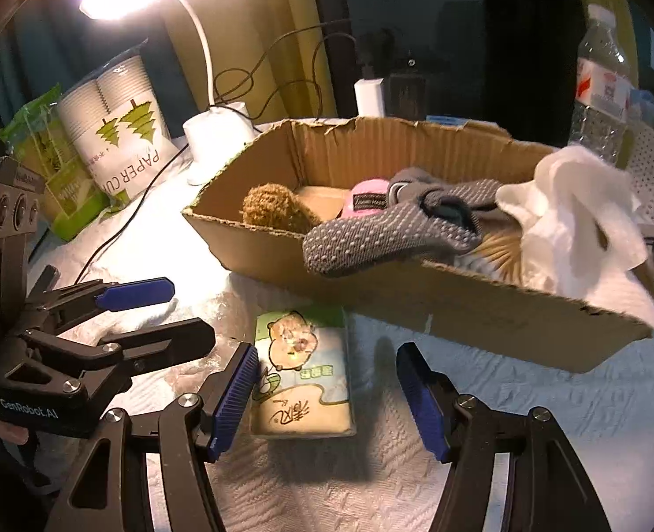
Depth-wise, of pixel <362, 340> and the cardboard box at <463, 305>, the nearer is the cardboard box at <463, 305>.
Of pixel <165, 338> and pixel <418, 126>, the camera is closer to pixel <165, 338>.
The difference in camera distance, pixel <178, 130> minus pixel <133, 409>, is 36.0 cm.
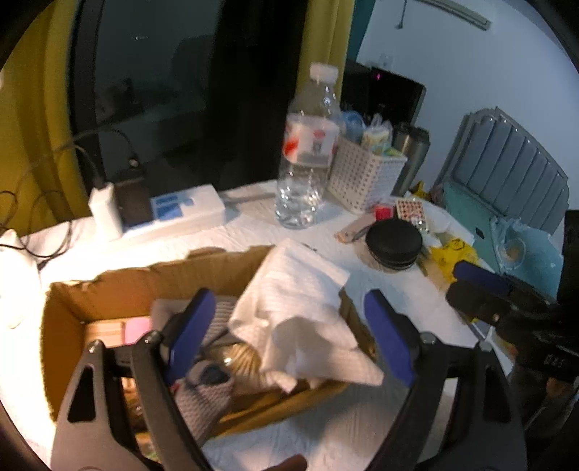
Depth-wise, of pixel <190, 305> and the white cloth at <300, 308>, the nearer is pixel <190, 305>.
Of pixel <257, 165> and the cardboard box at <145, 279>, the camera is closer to the cardboard box at <145, 279>.
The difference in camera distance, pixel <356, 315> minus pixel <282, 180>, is -12.7 cm.
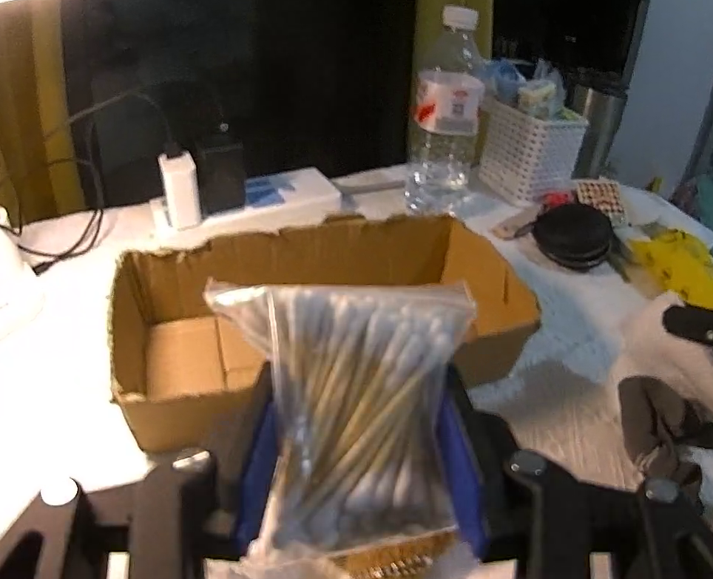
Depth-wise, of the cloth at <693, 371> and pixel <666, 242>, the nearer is the cloth at <693, 371>.
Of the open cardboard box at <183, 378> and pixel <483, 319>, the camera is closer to the open cardboard box at <183, 378>.
